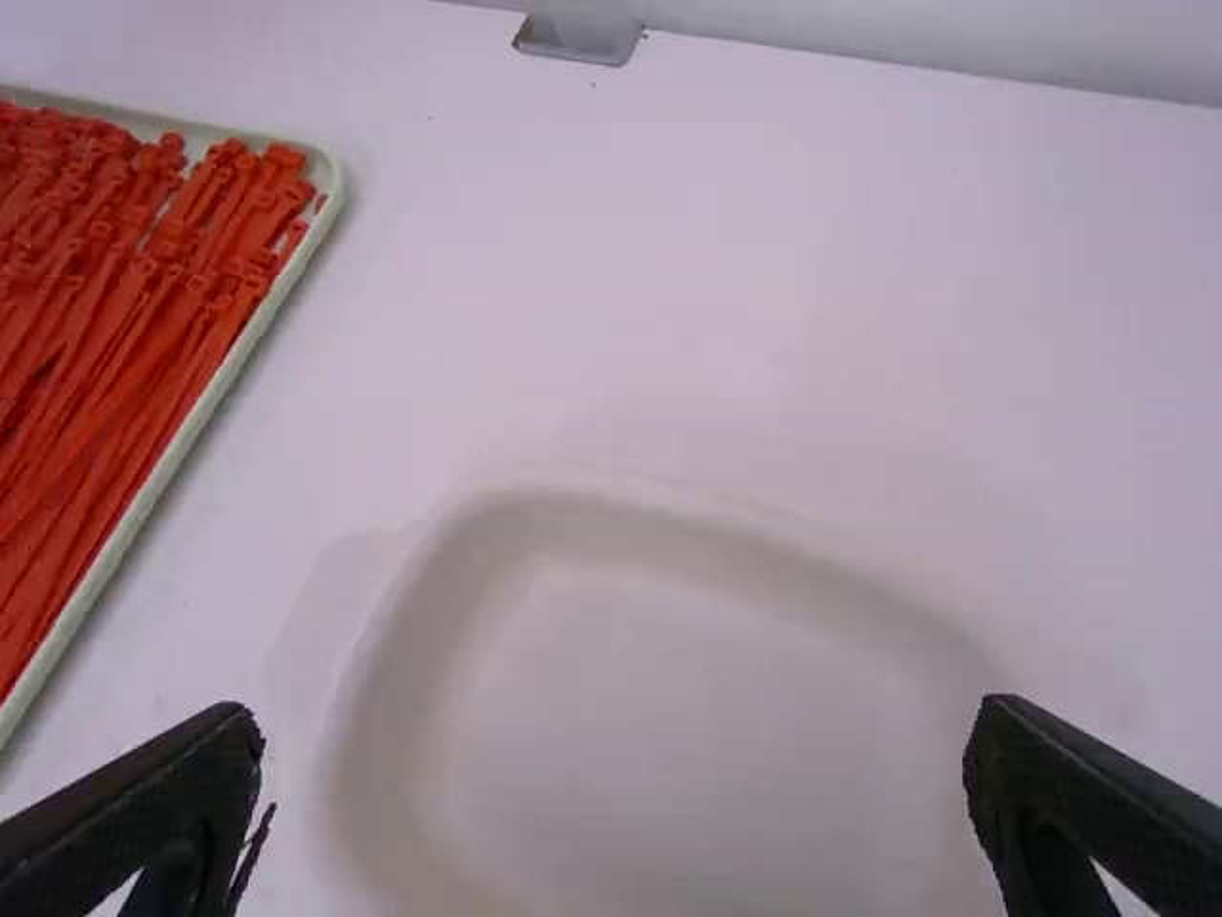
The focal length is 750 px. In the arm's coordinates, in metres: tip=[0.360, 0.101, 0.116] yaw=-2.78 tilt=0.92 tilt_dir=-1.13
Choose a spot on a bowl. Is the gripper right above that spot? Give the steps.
Bowl: at (669, 707)
Where the gripper would land: (671, 798)
Gap right in the picture ~ 0.000 m
Gap up in the picture ~ 0.027 m
Picture right, in the arm's axes = (cos(yaw), sin(yaw)) = (cos(-2.78), sin(-2.78)) = (-0.935, -0.354)
Picture up, in the arm's axes = (-sin(yaw), cos(yaw)) = (0.354, -0.935)
Move = gap right * picture right + gap up * picture up = 0.000 * (-0.935, -0.354) + 0.027 * (0.354, -0.935) = (0.010, -0.025) m
New position = tip + move = (0.360, 0.101) + (0.010, -0.025) = (0.370, 0.076) m
Distance to move = sqrt(0.010**2 + (-0.025)**2) = 0.027 m
Lined up (within 0.02 m)? 0.027 >= 0.02, so no
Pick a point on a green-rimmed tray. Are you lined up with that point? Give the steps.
Green-rimmed tray: at (329, 188)
Where the gripper would land: (671, 798)
Gap right in the picture ~ -0.150 m
Gap up in the picture ~ 0.263 m
Picture right, in the arm's axes = (cos(yaw), sin(yaw)) = (cos(-2.78), sin(-2.78)) = (-0.935, -0.354)
Picture up, in the arm's axes = (-sin(yaw), cos(yaw)) = (0.354, -0.935)
Move = gap right * picture right + gap up * picture up = -0.150 * (-0.935, -0.354) + 0.263 * (0.354, -0.935) = (0.233, -0.193) m
New position = tip + move = (0.360, 0.101) + (0.233, -0.193) = (0.593, -0.092) m
Distance to move = sqrt(0.233**2 + (-0.193)**2) = 0.303 m
Lined up (within 0.02 m)? 0.303 >= 0.02, so no
